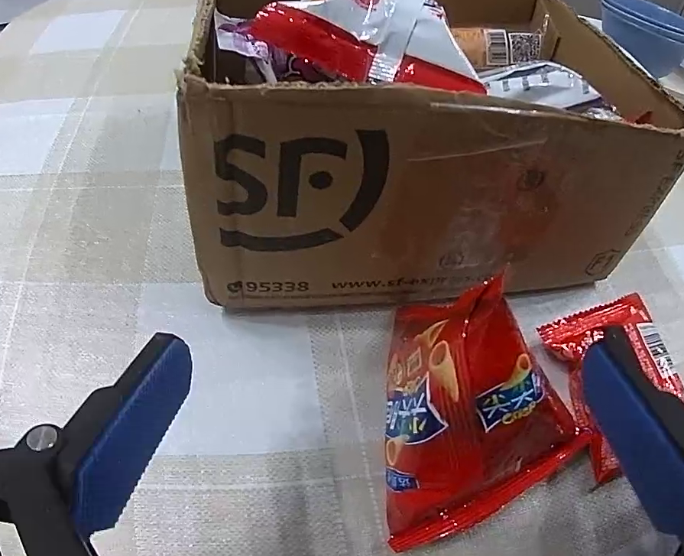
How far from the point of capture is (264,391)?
0.25 m

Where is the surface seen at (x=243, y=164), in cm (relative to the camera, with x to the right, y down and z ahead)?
(-3.8, -4.2, 17.4)

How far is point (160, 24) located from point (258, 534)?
547mm

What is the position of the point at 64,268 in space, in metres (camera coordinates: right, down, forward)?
(-0.186, 0.000, 0.280)

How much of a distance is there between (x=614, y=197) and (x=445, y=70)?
0.366 feet

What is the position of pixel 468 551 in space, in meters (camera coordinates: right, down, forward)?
(0.058, 0.140, 0.205)

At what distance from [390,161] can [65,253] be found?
0.777 feet

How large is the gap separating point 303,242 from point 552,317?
171 millimetres

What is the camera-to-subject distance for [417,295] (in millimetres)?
269

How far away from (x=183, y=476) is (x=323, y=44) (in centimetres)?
22.0

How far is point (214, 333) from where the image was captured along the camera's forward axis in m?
0.27

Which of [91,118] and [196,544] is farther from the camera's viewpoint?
[91,118]

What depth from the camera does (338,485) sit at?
0.22m

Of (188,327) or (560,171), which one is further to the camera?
(188,327)

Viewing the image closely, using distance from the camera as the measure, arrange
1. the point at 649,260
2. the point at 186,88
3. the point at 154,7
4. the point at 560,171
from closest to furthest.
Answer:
the point at 186,88
the point at 560,171
the point at 649,260
the point at 154,7

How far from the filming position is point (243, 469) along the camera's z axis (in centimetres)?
22.5

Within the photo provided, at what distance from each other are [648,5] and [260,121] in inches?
44.03

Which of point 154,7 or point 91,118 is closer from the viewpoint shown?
point 91,118

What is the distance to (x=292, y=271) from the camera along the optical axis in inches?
9.22

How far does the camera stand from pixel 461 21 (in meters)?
0.33

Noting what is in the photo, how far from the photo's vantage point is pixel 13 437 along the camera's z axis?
210mm

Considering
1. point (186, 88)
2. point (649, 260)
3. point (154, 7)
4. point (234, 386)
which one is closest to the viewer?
point (186, 88)

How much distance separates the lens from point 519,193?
206 millimetres
